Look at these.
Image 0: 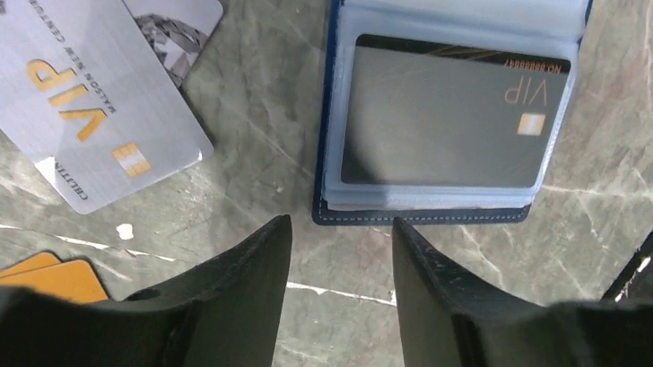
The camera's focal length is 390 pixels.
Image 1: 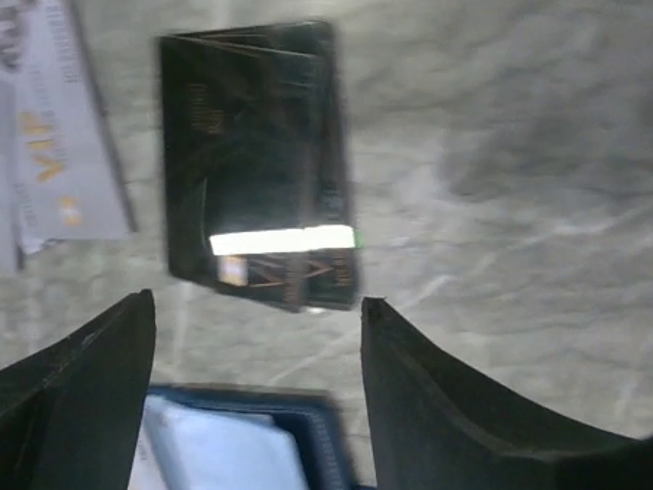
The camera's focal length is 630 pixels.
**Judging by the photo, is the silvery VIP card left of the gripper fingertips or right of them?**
Left

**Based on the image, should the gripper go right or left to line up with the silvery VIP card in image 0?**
Left

